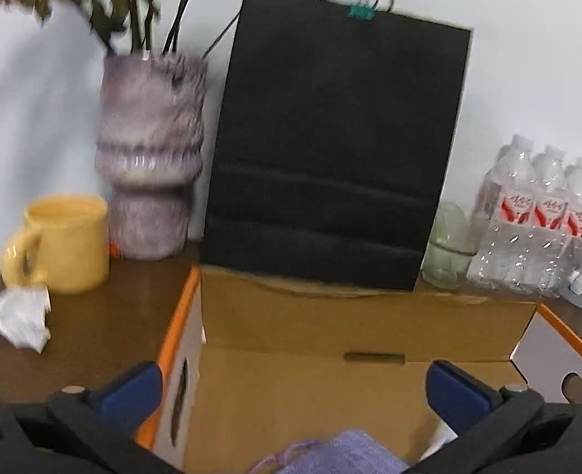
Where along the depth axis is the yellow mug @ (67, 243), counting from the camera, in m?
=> 0.364 metres
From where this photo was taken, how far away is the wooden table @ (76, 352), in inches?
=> 11.9 inches
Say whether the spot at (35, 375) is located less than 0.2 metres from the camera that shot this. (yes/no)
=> no
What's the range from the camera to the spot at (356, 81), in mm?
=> 413 millimetres
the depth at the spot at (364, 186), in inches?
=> 17.5 inches
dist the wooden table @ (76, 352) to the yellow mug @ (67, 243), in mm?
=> 116 millimetres
